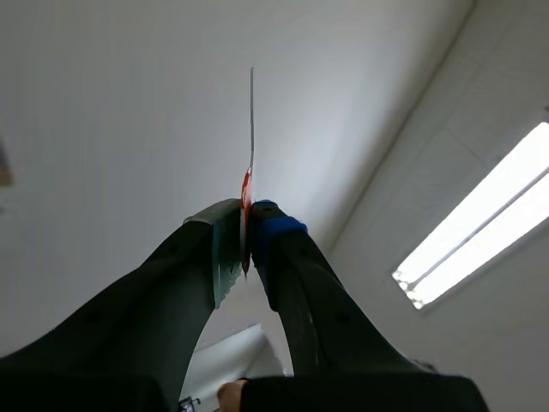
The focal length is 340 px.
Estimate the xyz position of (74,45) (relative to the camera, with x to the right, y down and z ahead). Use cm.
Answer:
(-47.1, -36.2, 75.8)

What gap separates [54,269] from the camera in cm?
129.4

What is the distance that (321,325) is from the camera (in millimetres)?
64

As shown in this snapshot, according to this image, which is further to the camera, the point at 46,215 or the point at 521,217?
the point at 521,217

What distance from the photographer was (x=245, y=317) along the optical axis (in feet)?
7.93

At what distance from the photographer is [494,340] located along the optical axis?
1523 mm

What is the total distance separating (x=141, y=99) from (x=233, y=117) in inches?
12.01

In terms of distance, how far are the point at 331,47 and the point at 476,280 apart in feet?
3.96

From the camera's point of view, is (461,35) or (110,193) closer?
(110,193)

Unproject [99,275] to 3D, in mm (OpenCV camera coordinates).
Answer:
(-787, 311, 1456)

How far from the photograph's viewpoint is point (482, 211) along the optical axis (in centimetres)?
141.3

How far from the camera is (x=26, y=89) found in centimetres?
77.9

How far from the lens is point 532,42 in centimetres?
111.2

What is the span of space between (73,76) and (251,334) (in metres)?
2.05

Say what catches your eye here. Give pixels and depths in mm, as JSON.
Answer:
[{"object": "thin strip", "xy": [252, 129], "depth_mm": 1206}, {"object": "ceiling", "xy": [386, 103], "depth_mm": 1456}]

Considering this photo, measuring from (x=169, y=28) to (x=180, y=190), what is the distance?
0.61 metres

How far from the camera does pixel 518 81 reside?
46.22 inches

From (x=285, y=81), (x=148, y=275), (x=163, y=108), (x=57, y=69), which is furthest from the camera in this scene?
(x=285, y=81)
